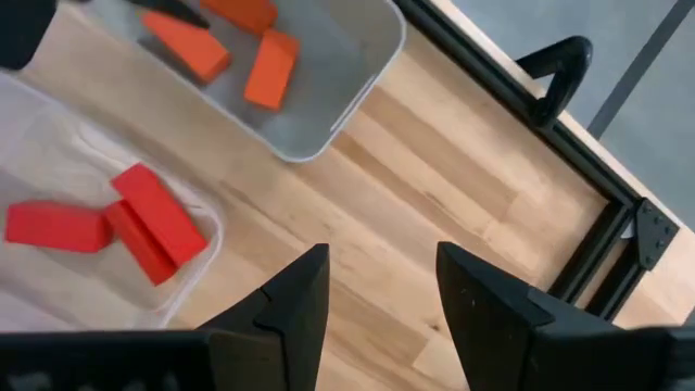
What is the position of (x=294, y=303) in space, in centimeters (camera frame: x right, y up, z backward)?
(-1.1, -2.1, -6.8)

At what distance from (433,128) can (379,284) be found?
165 millimetres

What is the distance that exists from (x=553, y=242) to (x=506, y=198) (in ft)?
0.259

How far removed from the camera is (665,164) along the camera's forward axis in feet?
4.777

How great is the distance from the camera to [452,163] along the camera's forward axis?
0.360 meters

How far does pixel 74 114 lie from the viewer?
0.291 m

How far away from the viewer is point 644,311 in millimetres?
417

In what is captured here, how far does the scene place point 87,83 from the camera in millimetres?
292

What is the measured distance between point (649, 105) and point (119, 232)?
184.5cm

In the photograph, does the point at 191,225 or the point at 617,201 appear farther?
the point at 617,201

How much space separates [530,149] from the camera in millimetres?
375

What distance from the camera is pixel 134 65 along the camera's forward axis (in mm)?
298

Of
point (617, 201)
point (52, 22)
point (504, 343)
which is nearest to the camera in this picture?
point (504, 343)

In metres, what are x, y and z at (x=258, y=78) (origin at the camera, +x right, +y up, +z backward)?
(-0.078, 0.097, -0.289)

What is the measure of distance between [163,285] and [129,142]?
0.423ft

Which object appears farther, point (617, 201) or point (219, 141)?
point (617, 201)

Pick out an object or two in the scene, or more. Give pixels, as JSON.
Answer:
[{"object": "clear tray", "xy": [206, 255]}]

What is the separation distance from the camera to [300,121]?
32.7 centimetres
